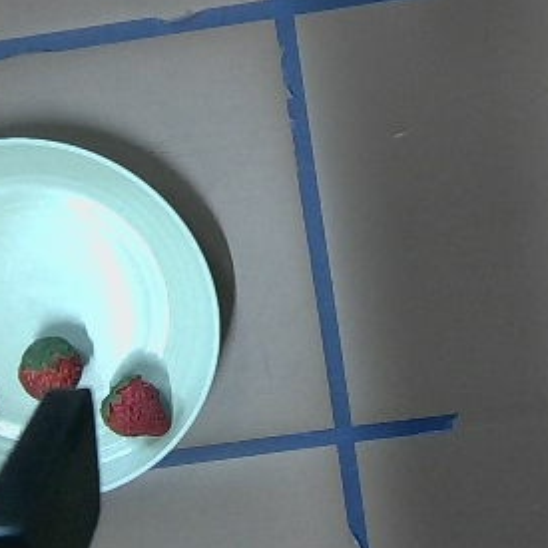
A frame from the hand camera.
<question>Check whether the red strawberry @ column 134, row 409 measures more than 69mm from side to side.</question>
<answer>No</answer>
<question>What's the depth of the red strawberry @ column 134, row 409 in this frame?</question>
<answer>The camera is 47.8cm from the red strawberry @ column 134, row 409.</answer>
